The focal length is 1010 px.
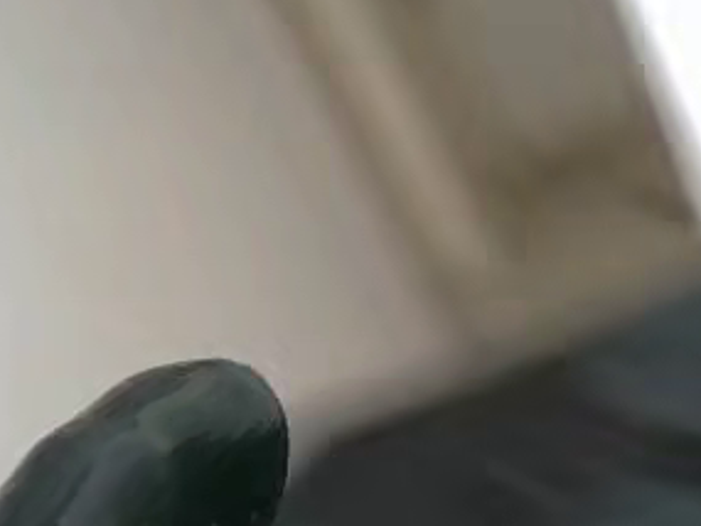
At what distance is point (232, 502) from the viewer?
0.280 ft

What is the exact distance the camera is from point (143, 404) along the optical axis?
83 mm

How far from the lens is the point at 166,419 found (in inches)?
3.21

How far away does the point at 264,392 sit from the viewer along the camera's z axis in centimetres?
9.8

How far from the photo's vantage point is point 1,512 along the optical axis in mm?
71
